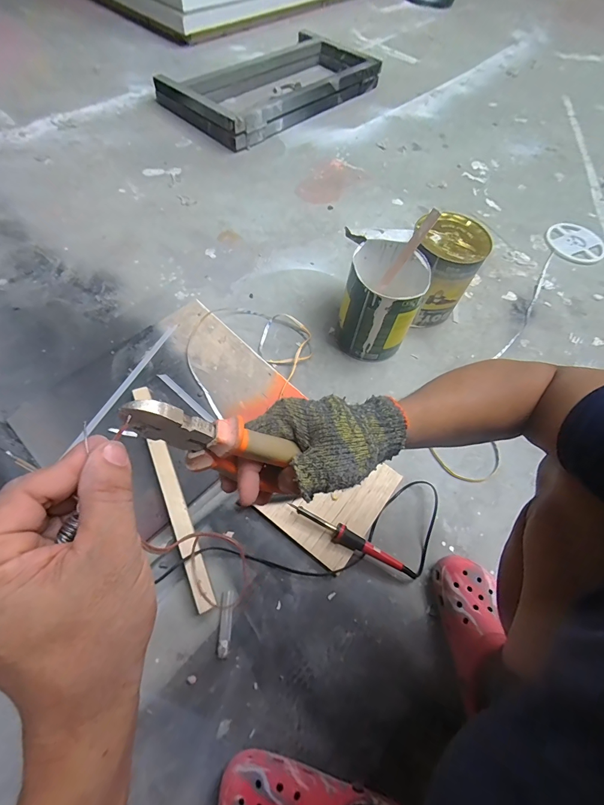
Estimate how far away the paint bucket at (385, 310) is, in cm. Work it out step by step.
Opposite edges: (398, 242), (369, 361)
Real size parallel to the image plane ≈ 27.0 cm
Size in the image = √((398 - 369)² + (361 - 242)²) = 122 px
Focal length ≈ 360 px
Distance from the camera = focal length · real size / size in the image = 360 · 27.0 / 122 = 79.7 cm
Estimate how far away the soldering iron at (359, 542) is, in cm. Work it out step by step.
Opposite edges: (292, 504), (417, 577)
Real size parallel to the image plane ≈ 24.7 cm
Size in the image = √((417 - 292)² + (577 - 504)²) = 145 px
Distance from the camera = focal length · real size / size in the image = 360 · 24.7 / 145 = 61.3 cm
